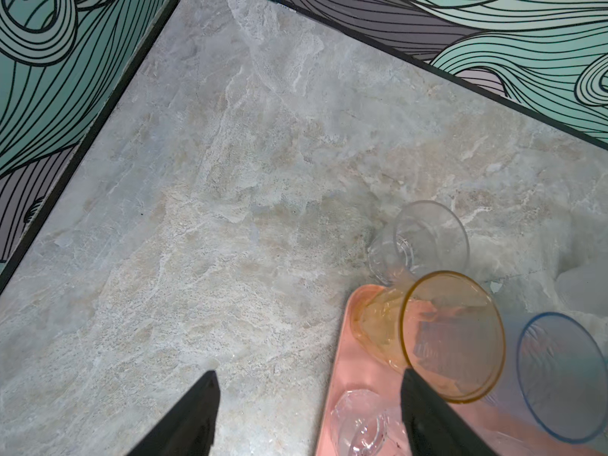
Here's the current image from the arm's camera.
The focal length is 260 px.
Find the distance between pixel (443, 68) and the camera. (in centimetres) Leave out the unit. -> 46.9
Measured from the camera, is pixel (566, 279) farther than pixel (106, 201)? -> yes
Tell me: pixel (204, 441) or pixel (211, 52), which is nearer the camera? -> pixel (204, 441)
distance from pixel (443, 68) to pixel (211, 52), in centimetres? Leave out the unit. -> 40.4
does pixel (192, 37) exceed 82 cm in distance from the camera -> no
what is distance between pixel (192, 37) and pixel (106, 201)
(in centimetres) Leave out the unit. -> 25.5
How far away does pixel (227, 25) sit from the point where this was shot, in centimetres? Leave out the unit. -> 39.9
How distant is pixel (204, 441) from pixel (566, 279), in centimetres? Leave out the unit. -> 50.3
